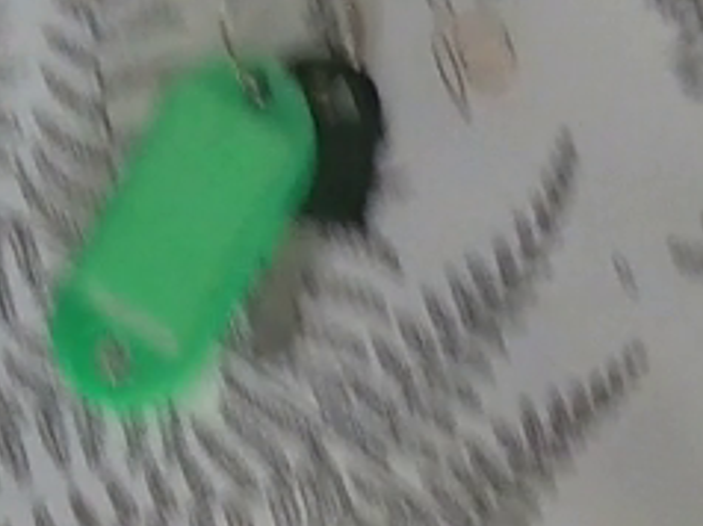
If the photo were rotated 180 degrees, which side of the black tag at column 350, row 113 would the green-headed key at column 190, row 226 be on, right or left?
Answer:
Right
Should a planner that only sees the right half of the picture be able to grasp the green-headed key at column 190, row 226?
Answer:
No
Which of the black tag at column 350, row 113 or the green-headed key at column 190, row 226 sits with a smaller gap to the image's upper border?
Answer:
The black tag
